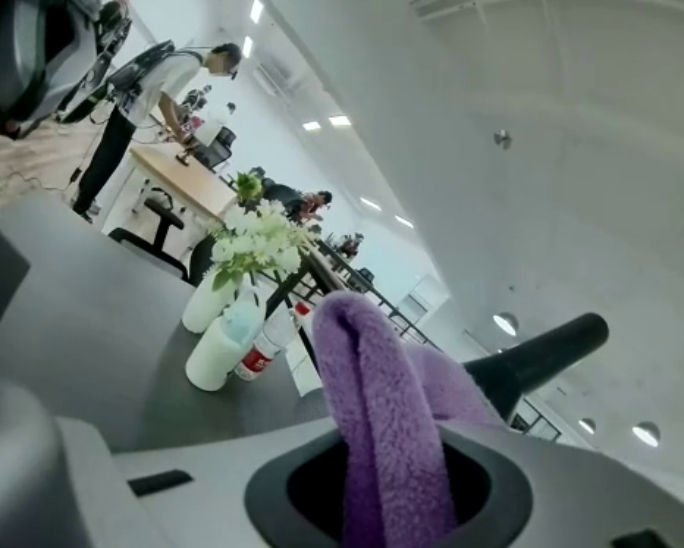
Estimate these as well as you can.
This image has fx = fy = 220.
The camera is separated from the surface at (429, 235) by 356 cm.
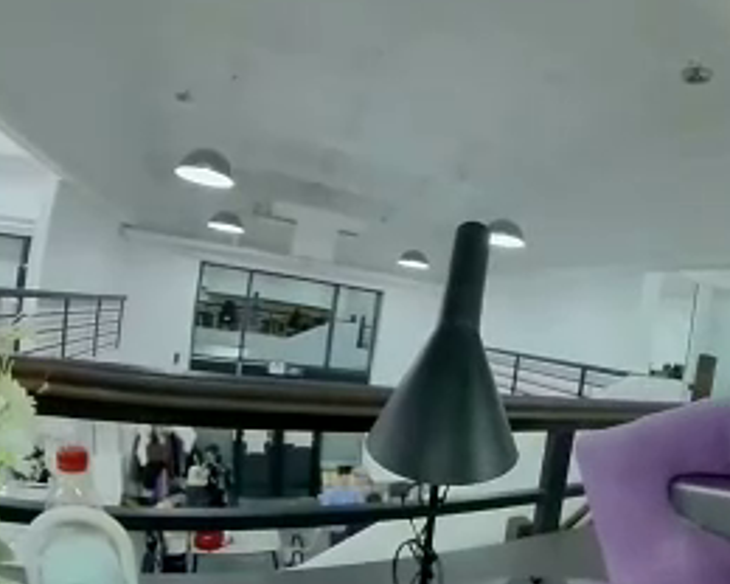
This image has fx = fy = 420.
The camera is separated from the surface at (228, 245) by 780 cm.
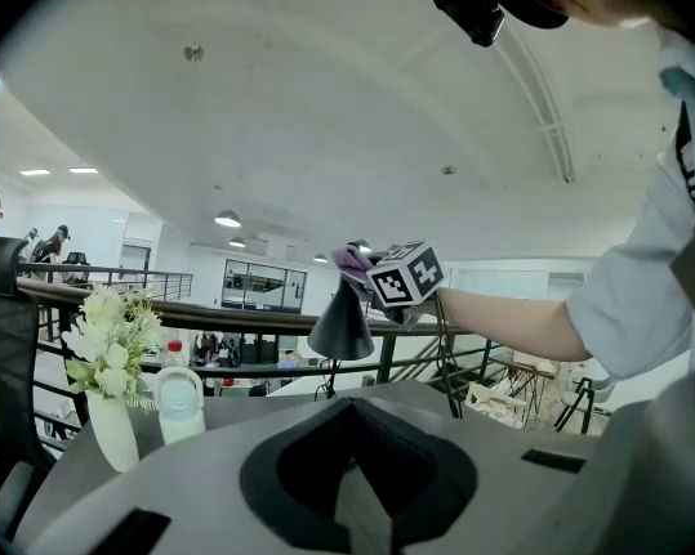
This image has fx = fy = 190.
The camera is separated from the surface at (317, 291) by 796 cm.
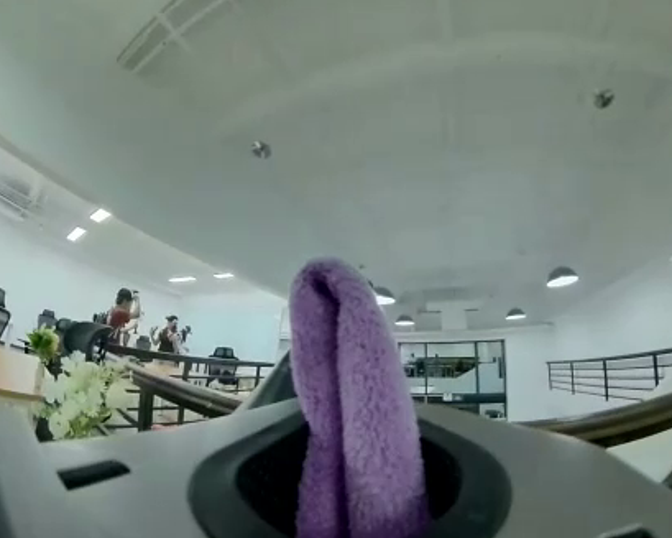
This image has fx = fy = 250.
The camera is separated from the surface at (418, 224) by 394 cm.
